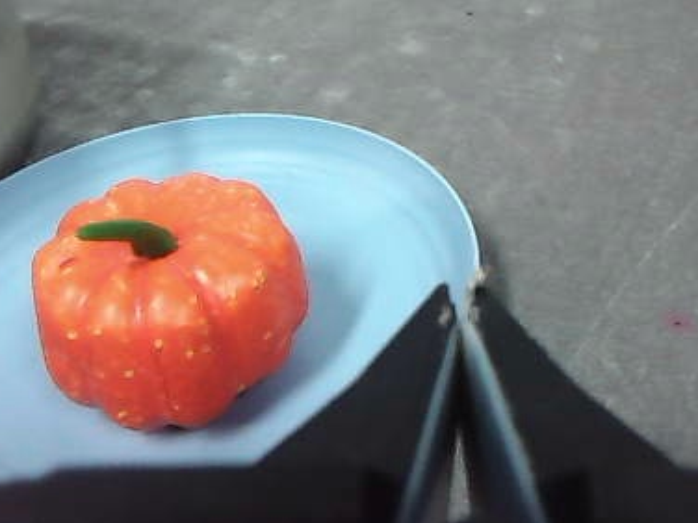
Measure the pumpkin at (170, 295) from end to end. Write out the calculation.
Physical span ≈ 7.6 cm
Endpoints: (159, 181), (184, 427)
Span in pixels = sqrt((184 - 159)^2 + (427 - 181)^2) = 247 px
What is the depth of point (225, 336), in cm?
23.6
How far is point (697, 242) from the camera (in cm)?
33.0
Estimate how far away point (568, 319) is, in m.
0.30
